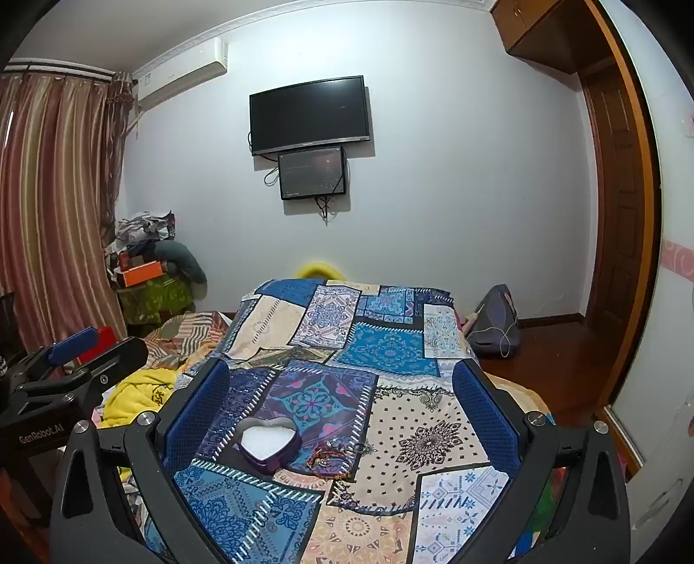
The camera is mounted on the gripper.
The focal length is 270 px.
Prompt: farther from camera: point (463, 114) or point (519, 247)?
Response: point (519, 247)

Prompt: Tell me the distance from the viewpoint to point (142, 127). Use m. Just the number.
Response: 1.53

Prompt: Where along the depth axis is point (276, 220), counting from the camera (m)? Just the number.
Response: 1.66

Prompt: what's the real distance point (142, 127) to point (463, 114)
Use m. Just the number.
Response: 2.49

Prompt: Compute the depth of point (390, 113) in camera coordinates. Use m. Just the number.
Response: 1.35

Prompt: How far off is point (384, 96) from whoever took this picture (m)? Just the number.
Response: 1.32

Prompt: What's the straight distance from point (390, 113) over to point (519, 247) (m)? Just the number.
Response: 1.21

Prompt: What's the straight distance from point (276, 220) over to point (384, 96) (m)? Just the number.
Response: 1.06

